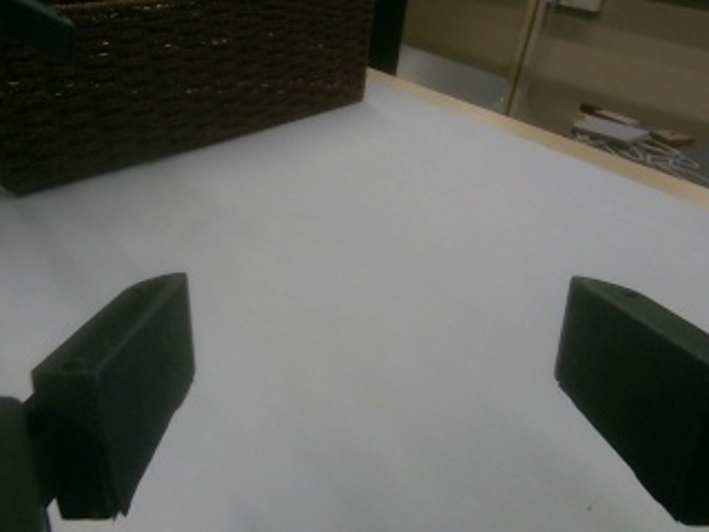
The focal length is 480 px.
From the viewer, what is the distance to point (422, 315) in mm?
285

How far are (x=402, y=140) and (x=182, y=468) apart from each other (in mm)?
372

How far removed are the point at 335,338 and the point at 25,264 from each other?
204mm

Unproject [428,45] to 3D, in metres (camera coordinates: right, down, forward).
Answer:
(0.315, -0.941, 2.066)

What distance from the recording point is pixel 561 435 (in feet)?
0.746

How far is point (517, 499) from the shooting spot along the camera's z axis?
20.1 centimetres

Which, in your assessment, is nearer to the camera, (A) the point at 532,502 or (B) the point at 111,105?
(A) the point at 532,502

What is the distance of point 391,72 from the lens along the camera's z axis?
154.8 cm

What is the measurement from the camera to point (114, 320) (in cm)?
7.6

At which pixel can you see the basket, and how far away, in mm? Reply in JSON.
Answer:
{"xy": [162, 76], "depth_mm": 385}

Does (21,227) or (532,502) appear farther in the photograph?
(21,227)

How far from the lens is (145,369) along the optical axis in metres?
0.076

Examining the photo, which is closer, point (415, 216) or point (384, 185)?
point (415, 216)

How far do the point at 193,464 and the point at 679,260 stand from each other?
34.5 cm

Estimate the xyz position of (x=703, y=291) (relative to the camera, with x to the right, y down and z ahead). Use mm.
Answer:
(227, 17, 323)

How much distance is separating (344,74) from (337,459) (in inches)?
16.82

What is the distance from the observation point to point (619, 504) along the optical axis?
20.3 centimetres

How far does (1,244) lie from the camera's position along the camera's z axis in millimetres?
307
